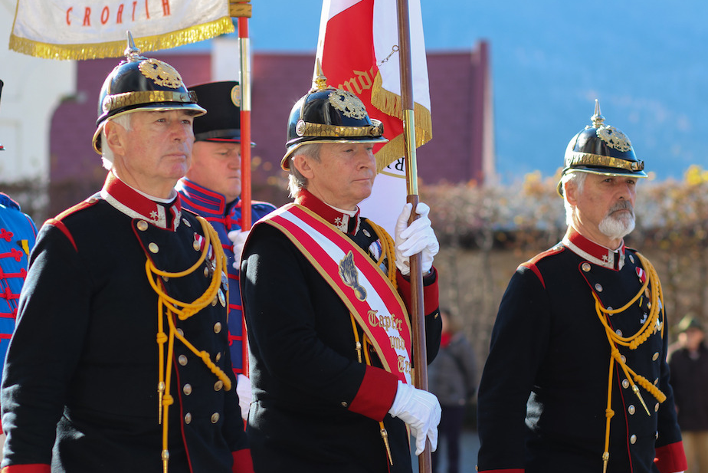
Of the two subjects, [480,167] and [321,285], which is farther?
[480,167]

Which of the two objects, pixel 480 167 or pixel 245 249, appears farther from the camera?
pixel 480 167

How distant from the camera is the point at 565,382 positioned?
21.9 feet

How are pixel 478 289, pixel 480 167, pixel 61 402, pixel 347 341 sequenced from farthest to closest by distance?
pixel 480 167 > pixel 478 289 > pixel 347 341 > pixel 61 402

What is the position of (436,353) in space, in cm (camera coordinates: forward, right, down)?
(672, 31, 43)

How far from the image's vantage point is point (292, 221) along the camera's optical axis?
19.9ft

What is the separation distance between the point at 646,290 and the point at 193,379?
253 cm

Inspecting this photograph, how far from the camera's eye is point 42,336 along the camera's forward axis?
15.7ft

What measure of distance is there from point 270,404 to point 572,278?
1.56 m

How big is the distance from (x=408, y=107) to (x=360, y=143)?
0.61m

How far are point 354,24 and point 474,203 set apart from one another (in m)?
17.5

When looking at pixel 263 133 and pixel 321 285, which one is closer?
pixel 321 285

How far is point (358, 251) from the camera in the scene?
625 cm

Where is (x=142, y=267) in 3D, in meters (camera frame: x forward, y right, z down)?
(5.18, -0.61, 0.09)

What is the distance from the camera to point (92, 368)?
499cm

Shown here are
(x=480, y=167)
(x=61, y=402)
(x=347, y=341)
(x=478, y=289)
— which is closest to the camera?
(x=61, y=402)

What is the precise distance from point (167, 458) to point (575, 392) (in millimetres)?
2105

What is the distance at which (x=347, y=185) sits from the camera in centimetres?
618

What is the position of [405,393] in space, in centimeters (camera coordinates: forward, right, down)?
(564, 16, 49)

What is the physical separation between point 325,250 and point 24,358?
57.7 inches

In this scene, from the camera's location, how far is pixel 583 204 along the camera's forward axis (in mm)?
7167

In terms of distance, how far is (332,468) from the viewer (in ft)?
18.7

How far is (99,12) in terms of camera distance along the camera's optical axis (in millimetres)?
8032
